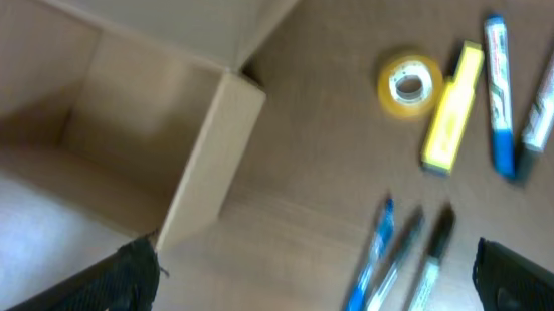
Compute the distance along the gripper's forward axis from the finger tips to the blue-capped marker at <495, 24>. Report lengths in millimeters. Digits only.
232
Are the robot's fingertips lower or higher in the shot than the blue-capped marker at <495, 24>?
lower
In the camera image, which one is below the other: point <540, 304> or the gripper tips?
point <540, 304>
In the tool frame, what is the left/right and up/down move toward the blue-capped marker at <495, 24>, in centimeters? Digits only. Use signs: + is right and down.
[15.5, -4.3]
